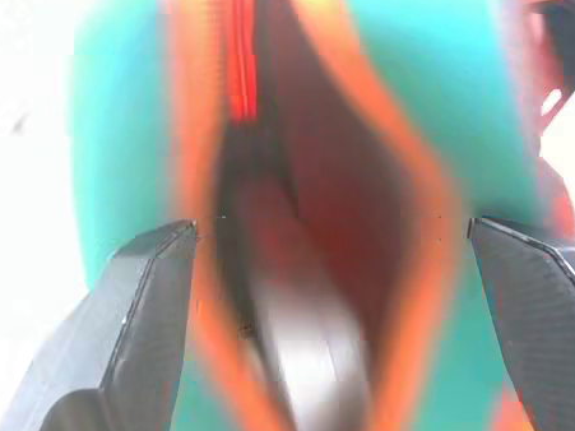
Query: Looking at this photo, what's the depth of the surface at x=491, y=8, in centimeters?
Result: 8.8 centimeters
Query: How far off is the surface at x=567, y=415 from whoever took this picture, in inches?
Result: 2.9 inches
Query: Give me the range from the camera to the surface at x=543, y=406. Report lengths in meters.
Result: 0.080 meters
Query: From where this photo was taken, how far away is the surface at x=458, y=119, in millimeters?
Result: 92 millimeters
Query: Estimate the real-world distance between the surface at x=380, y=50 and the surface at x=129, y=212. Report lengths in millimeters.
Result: 57 millimeters
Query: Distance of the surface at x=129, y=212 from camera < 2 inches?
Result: No
